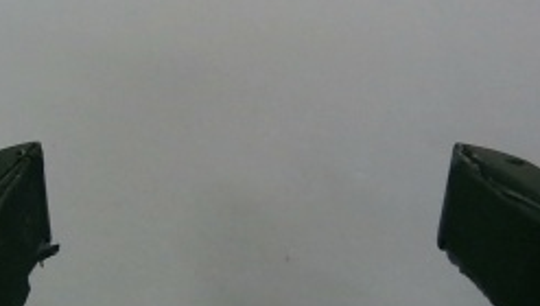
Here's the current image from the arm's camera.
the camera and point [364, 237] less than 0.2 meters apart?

yes

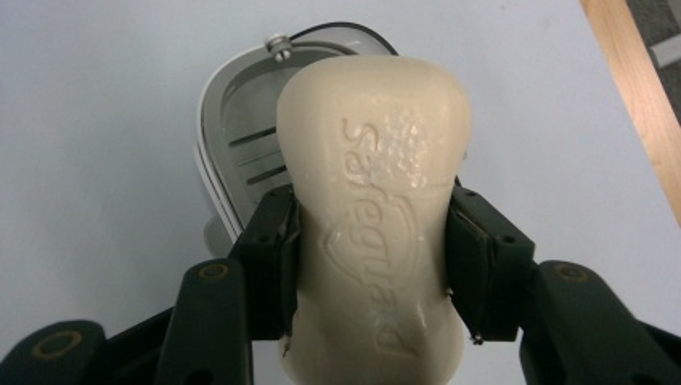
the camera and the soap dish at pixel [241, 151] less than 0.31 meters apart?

yes

